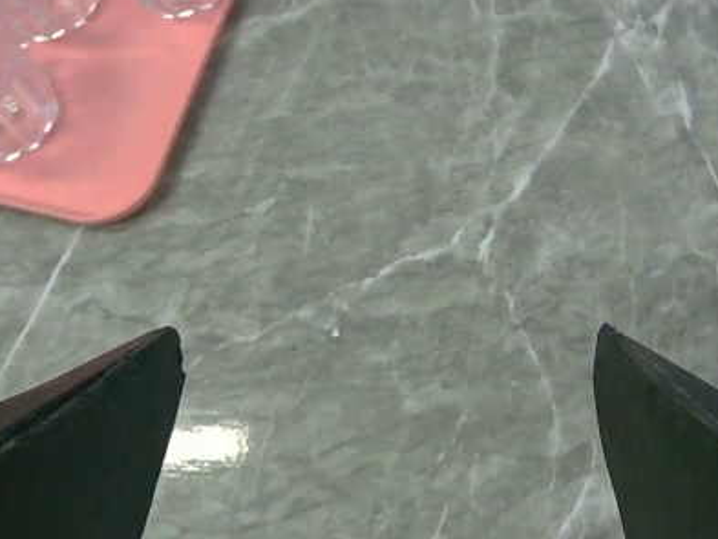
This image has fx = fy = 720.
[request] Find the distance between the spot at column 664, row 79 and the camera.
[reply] about 15.9 in
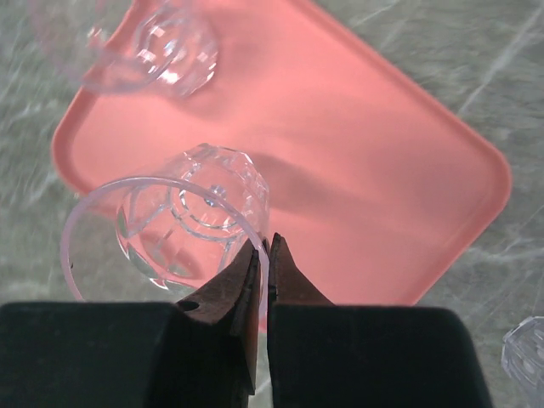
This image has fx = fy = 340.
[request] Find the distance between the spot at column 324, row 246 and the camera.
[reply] about 10.5 in
